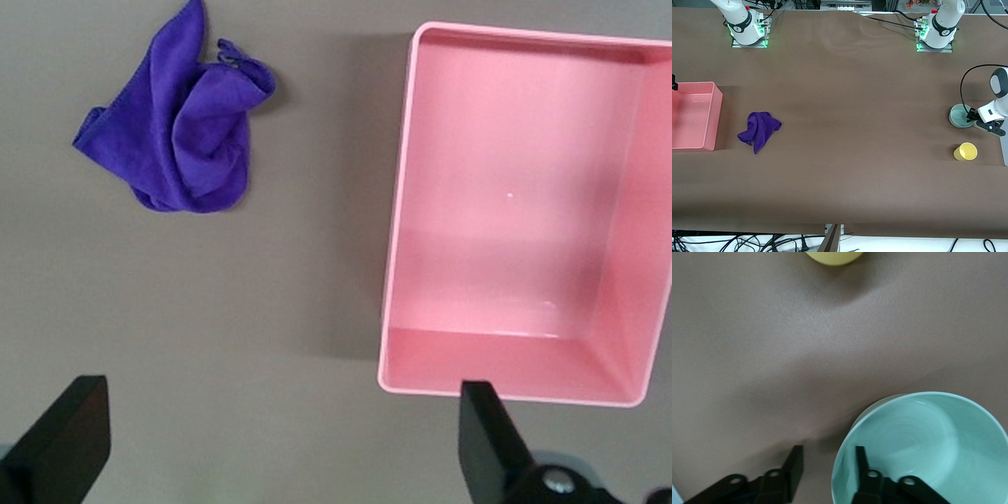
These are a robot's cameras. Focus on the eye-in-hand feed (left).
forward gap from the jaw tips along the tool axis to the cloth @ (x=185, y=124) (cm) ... 37.4
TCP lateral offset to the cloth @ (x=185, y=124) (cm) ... left 11.4
